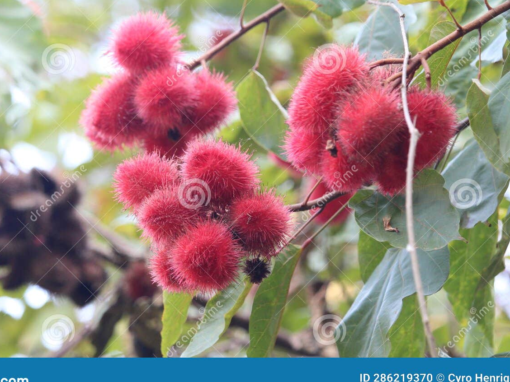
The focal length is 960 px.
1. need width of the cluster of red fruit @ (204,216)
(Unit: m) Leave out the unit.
0.09
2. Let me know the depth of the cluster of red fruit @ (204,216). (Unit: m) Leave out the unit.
0.48
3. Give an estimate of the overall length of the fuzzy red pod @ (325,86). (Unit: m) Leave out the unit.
0.05
